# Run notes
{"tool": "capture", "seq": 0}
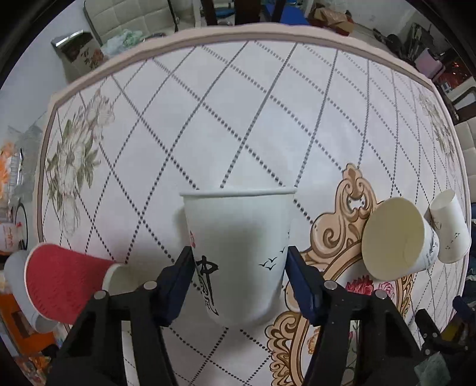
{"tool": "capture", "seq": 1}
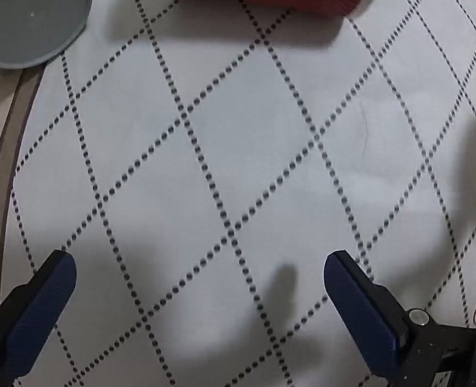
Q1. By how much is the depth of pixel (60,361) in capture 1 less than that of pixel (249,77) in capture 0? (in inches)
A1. 1.0 inches.

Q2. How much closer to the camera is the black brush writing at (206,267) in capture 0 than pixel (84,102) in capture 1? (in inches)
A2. 2.1 inches.

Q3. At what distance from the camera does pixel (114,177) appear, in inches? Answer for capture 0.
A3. 6.1 inches.

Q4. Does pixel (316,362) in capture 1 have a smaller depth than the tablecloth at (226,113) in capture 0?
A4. Yes.

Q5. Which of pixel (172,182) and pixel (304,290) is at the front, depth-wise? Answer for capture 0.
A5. Pixel (304,290).

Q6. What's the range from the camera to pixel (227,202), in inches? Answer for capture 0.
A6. 3.3 inches.

